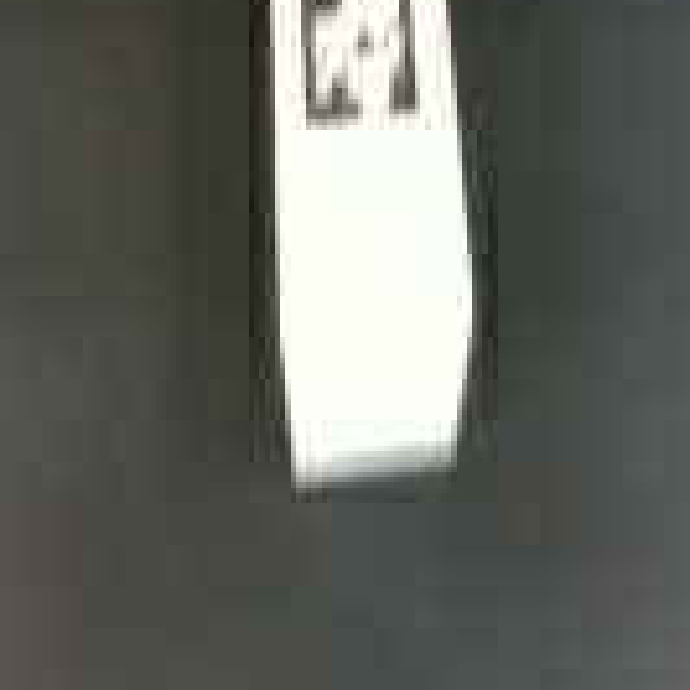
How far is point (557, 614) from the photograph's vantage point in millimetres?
148

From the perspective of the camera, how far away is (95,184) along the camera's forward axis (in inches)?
6.79

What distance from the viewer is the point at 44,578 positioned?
15.2 cm

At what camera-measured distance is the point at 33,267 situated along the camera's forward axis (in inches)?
6.61

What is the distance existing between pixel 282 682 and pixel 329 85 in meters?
0.059

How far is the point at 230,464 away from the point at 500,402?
0.052 meters

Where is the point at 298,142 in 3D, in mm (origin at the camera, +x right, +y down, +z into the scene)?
(-8, -19, 139)

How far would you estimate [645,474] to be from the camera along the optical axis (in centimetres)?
15.4

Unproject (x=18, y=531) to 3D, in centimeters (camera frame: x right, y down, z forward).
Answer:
(-5.8, 1.9, 15.4)

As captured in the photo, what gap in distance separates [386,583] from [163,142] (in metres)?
0.070

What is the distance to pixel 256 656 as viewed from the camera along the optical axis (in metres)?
0.147

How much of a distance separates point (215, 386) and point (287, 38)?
41mm

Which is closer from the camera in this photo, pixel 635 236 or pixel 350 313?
pixel 350 313

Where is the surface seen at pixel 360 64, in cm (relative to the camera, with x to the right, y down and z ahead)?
(0.3, -2.7, 14.3)

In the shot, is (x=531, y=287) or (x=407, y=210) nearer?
(x=407, y=210)

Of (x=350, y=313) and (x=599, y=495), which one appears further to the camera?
(x=599, y=495)

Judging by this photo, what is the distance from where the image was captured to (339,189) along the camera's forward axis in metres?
0.136

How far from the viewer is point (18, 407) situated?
0.160 metres

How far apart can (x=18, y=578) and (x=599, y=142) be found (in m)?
0.124

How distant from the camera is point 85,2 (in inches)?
7.25
